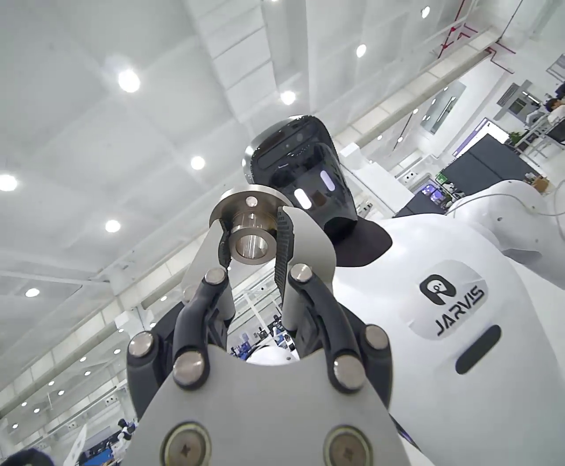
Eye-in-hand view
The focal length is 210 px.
[request] How far is the point at [393, 20] from me, looking through this camera? Tell me briefly.
[reply] Maybe 10.3ft.
[request] Between the point at [393, 20] and the point at [129, 229], what's the distance? Tell me briefly.
[reply] Close to 18.5ft.
[request] please estimate depth for the point at [482, 45]
Tell me briefly.
[reply] Roughly 12.6ft.
[request] What's the as-the-crow-flies distance from the point at [128, 69] to the point at [391, 54]? Tell me briefly.
[reply] I'd say 14.2ft.
[request] Find the depth of the point at [129, 229]. Tell me briefly.
[reply] About 11.9ft.
[request] What's the z-distance of the point at [128, 69] from the camera? Tell me briefly.
[reply] 6.9ft.
[request] Find the distance between the point at [391, 54] and the camera. Tell me briefly.
[reply] About 12.0ft.
